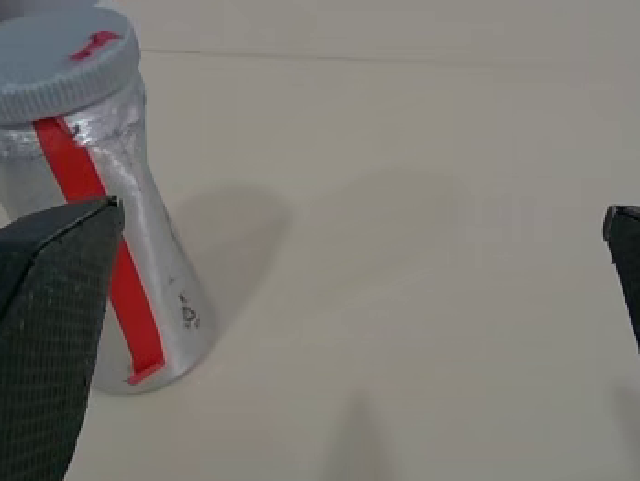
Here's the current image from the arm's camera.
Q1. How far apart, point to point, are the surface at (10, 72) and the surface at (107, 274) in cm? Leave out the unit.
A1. 8.5

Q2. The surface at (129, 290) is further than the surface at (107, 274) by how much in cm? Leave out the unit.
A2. 8.7

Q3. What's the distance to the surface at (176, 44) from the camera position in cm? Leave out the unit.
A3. 39.2

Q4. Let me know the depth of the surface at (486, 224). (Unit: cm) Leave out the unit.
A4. 25.0

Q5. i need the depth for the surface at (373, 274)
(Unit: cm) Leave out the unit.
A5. 23.9

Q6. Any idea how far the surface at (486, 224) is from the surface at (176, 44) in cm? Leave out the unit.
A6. 22.2

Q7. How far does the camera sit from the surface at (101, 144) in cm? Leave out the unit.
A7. 16.8

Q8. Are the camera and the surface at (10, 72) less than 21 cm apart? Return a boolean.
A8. True

